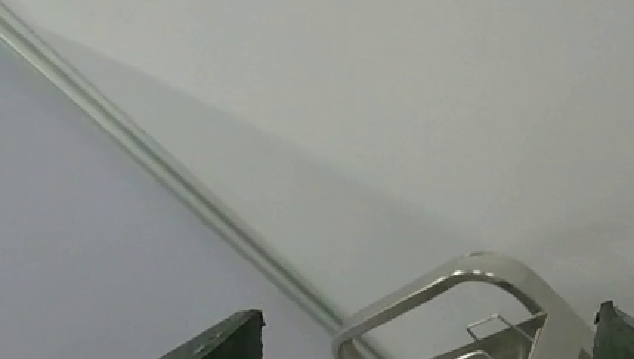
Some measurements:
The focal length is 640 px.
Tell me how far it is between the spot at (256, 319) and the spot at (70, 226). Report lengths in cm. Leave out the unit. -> 76.0
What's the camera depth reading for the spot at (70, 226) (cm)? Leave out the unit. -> 85.2
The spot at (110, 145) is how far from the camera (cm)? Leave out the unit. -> 89.2
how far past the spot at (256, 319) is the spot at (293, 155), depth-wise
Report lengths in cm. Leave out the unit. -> 53.3
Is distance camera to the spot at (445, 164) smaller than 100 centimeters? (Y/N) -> Y.
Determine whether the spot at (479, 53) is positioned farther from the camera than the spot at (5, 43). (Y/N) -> N.
